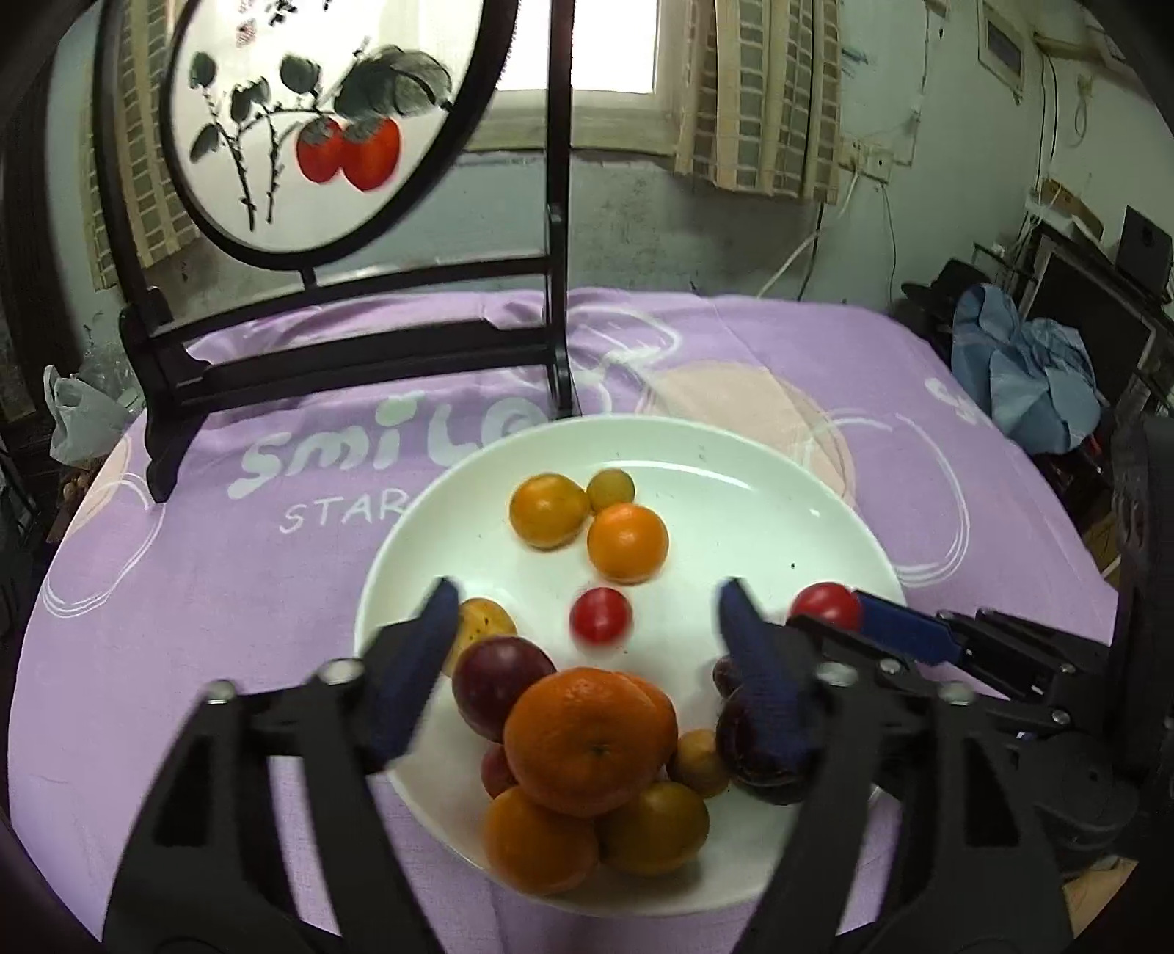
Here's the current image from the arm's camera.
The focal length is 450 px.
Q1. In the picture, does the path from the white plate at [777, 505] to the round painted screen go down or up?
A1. up

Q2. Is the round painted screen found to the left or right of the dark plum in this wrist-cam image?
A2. left

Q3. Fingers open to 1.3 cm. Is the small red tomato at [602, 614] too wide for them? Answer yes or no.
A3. yes

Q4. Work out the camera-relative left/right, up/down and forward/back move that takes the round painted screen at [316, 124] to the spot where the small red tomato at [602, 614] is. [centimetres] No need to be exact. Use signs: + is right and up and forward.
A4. (16, -26, 2)

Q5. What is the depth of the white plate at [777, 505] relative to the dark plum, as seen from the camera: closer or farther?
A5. farther

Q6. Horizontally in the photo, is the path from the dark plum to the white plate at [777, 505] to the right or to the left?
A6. right

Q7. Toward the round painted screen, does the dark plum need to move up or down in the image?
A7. up

